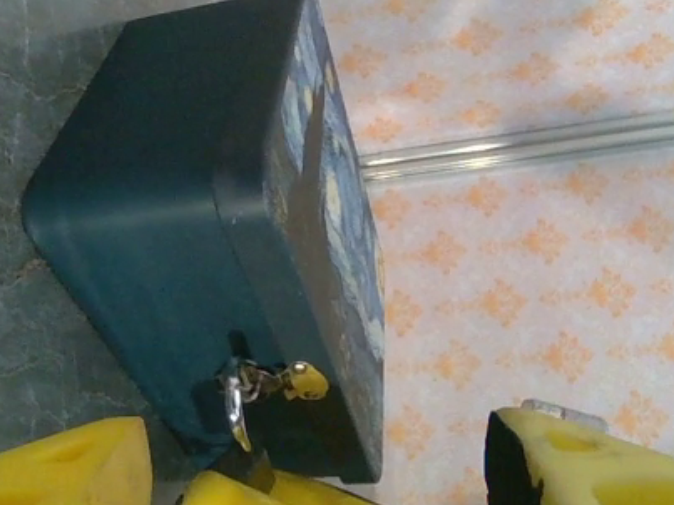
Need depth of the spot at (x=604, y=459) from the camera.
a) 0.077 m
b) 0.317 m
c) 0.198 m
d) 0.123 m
a
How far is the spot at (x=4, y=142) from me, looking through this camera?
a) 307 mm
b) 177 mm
b
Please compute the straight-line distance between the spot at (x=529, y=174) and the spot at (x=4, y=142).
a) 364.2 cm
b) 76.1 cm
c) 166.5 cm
b
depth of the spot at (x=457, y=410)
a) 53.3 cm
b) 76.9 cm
b
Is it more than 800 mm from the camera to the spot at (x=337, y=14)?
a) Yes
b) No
b
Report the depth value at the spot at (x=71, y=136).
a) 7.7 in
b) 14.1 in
a
